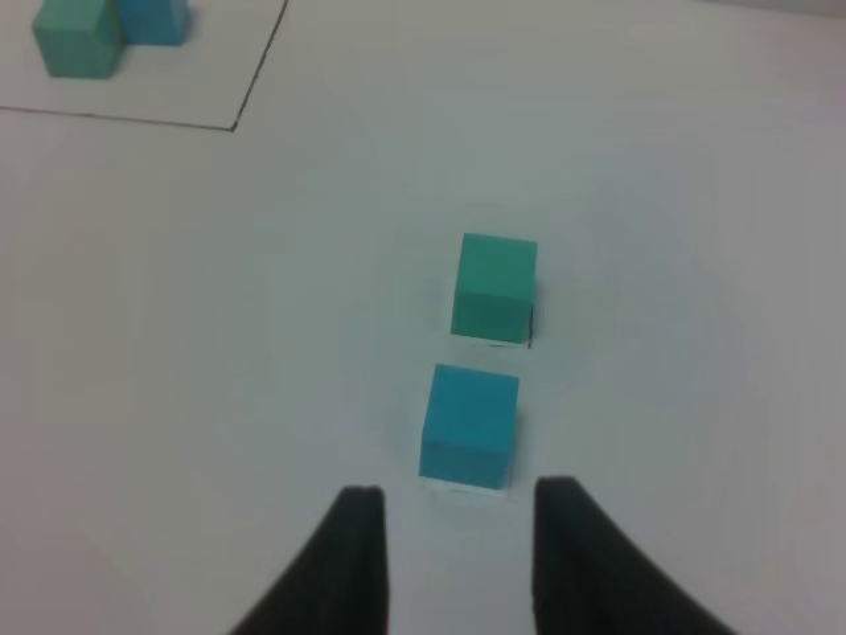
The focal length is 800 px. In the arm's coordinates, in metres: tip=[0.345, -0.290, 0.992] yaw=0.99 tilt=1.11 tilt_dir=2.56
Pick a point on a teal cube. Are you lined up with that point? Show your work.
Teal cube: at (496, 283)
Where the gripper would land if lowered vertically: below the image
Error right in the image: about 0.046 m
Error up in the image: about 0.229 m
Image right, in the arm's axes = (cos(yaw), sin(yaw)) = (cos(0.99), sin(0.99)) = (0.549, 0.836)
Image up, in the arm's axes = (-sin(yaw), cos(yaw)) = (-0.836, 0.549)
Move = error right * image right + error up * image up = 0.046 * (0.549, 0.836) + 0.229 * (-0.836, 0.549) = (-0.166, 0.164) m
Goal = tip + move = (0.345, -0.290) + (-0.166, 0.164) = (0.179, -0.126) m
Length of the move = sqrt((-0.166)^2 + 0.164^2) = 0.233 m
Lined up (within 0.02 m)? 0.233 >= 0.02, so no
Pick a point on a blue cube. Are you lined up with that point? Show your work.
Blue cube: at (469, 426)
Where the gripper would land if lowered vertically: below the image
Error right in the image: about 0.028 m
Error up in the image: about 0.145 m
Image right, in the arm's axes = (cos(yaw), sin(yaw)) = (cos(0.99), sin(0.99)) = (0.549, 0.836)
Image up, in the arm's axes = (-sin(yaw), cos(yaw)) = (-0.836, 0.549)
Move = error right * image right + error up * image up = 0.028 * (0.549, 0.836) + 0.145 * (-0.836, 0.549) = (-0.106, 0.103) m
Goal = tip + move = (0.345, -0.290) + (-0.106, 0.103) = (0.239, -0.187) m
Length of the move = sqrt((-0.106)^2 + 0.103^2) = 0.148 m
Lined up (within 0.02 m)? 0.148 >= 0.02, so no
